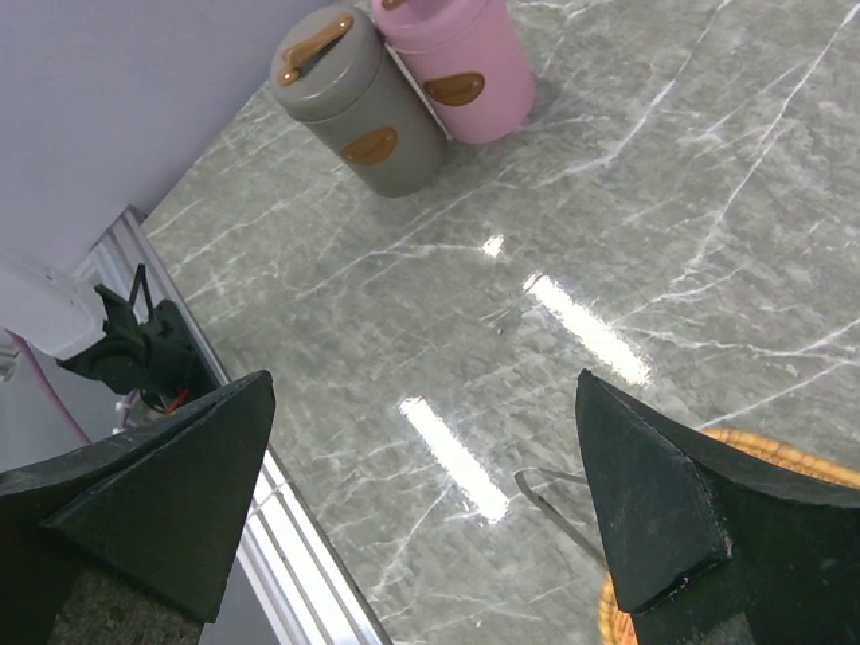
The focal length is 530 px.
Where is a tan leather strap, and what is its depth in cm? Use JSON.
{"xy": [297, 57], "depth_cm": 44.3}
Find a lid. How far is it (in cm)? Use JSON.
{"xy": [327, 61], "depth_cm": 43.8}
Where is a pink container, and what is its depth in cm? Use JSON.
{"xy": [458, 46], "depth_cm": 43.7}
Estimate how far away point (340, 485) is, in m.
0.51
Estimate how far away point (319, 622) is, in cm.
48.0
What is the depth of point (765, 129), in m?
0.44
